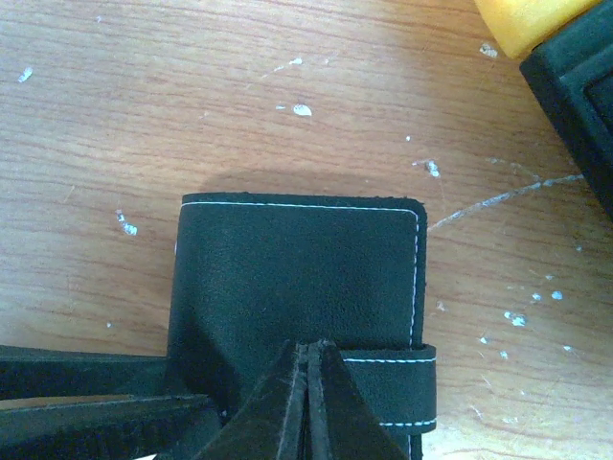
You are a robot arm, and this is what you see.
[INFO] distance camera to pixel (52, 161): 0.134 m.
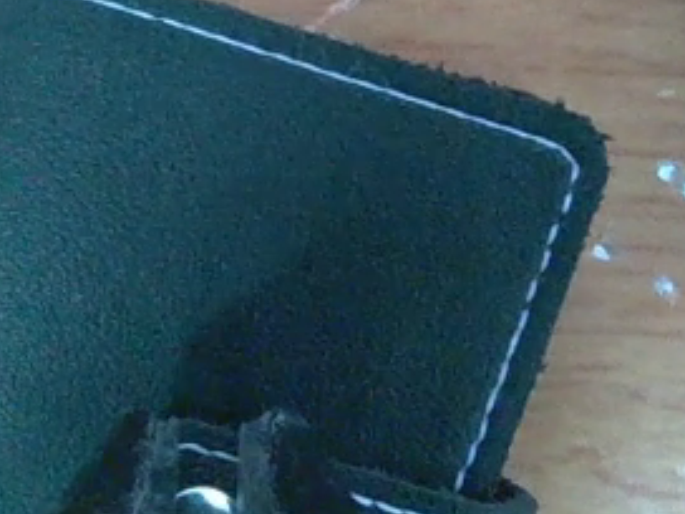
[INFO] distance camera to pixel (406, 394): 0.101 m.
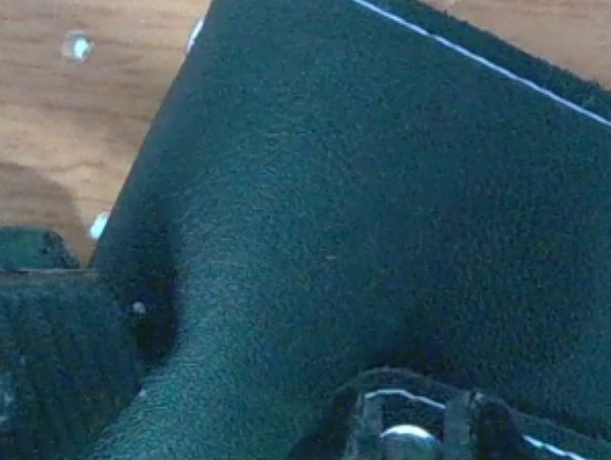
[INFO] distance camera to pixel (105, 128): 0.125 m.
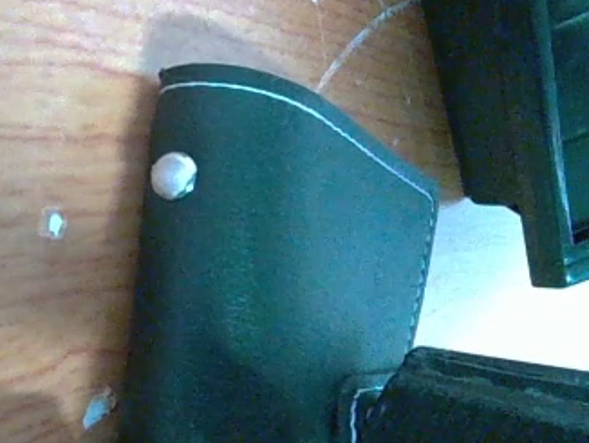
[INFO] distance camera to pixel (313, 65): 0.146 m.
